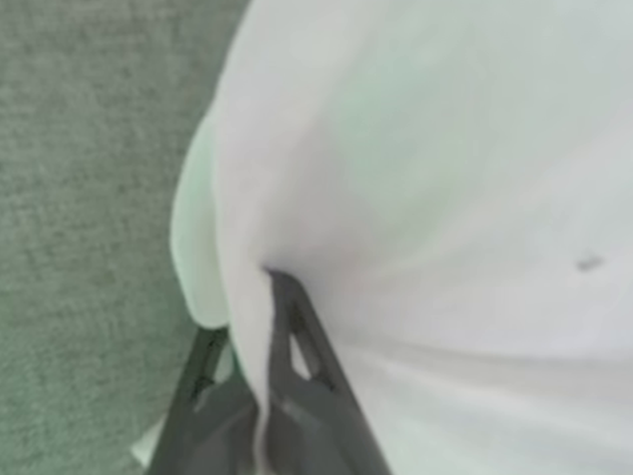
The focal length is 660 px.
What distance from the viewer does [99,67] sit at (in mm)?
63

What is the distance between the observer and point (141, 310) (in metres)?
0.08

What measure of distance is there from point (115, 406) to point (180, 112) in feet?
0.13

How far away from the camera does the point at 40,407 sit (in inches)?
3.18

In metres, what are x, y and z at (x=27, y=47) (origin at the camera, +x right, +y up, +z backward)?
(-0.029, 0.019, -0.062)

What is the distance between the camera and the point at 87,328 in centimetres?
7.7

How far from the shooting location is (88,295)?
0.07 metres

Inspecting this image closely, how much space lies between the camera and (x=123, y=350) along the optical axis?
3.08 inches

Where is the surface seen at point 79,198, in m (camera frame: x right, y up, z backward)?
(-0.026, 0.004, -0.069)

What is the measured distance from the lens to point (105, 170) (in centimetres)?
6.8

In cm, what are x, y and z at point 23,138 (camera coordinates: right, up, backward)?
(-3.0, 1.0, -6.6)

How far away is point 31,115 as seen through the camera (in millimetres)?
65

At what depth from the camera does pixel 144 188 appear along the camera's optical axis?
0.07 m
